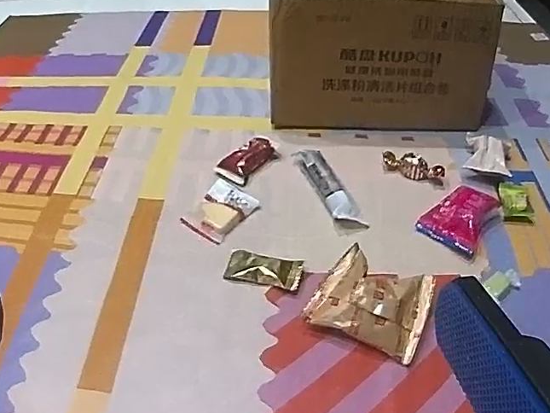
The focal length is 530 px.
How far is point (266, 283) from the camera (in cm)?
38.8
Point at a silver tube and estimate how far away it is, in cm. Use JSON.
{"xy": [327, 185], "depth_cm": 45.5}
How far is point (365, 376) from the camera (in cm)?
31.4
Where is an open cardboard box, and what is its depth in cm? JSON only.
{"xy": [383, 54], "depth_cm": 48.9}
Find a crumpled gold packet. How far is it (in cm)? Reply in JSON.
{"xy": [373, 307], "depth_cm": 32.7}
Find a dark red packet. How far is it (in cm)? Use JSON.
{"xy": [249, 159], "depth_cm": 49.3}
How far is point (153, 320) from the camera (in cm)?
36.5
